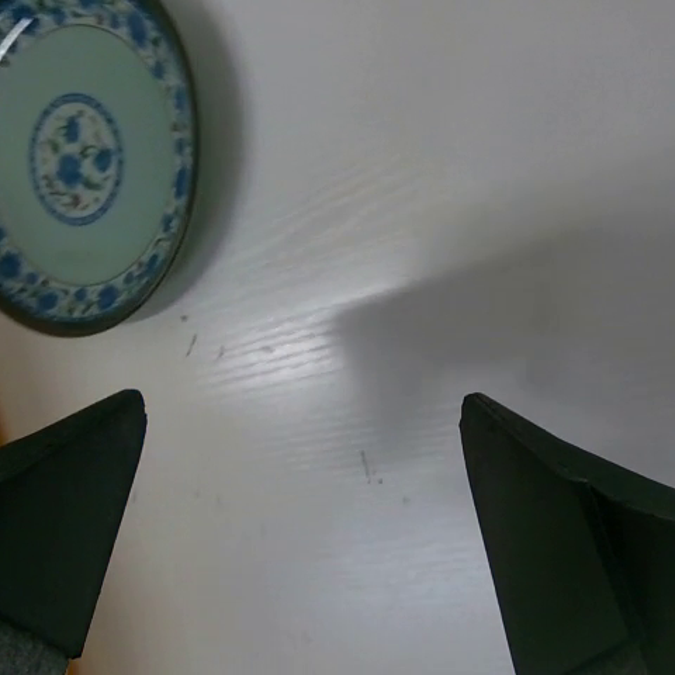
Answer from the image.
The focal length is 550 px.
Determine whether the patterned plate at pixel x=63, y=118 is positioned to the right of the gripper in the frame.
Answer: Nope.
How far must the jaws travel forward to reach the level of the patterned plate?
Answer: ~5.2 inches.
